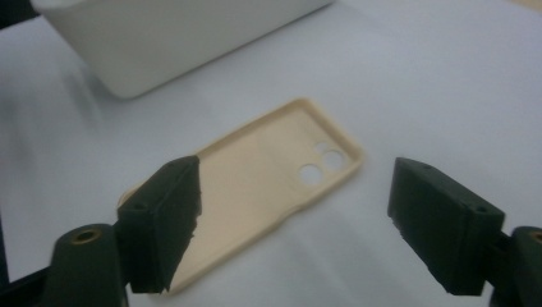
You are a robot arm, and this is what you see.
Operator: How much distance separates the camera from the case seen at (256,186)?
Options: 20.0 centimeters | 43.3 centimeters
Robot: 20.0 centimeters
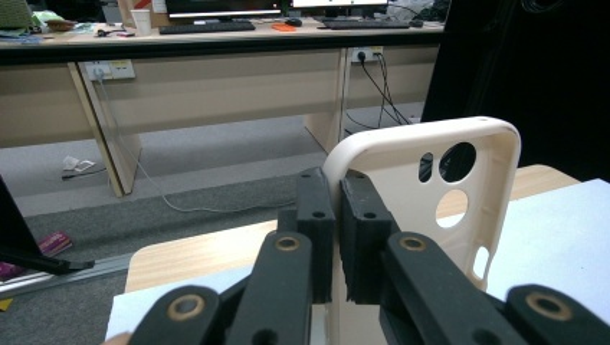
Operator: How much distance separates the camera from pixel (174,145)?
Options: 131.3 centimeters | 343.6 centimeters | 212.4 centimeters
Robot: 212.4 centimeters
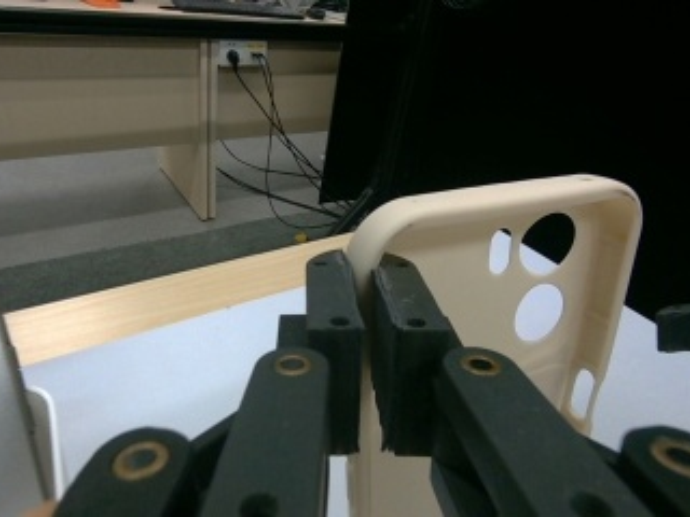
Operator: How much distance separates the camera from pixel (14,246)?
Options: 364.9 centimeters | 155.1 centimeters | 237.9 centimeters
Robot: 155.1 centimeters
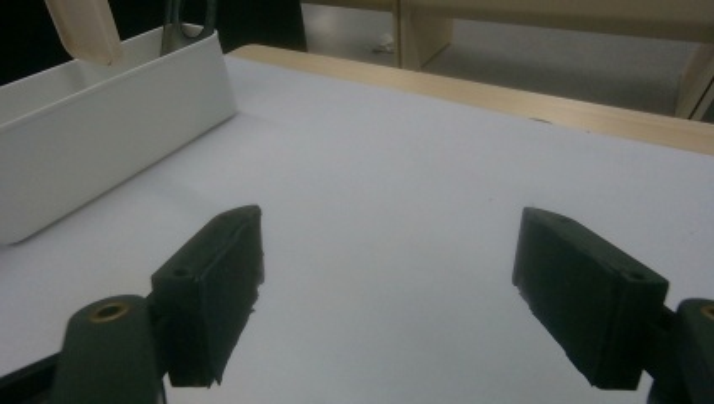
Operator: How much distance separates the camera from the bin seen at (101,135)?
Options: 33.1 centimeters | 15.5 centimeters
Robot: 33.1 centimeters
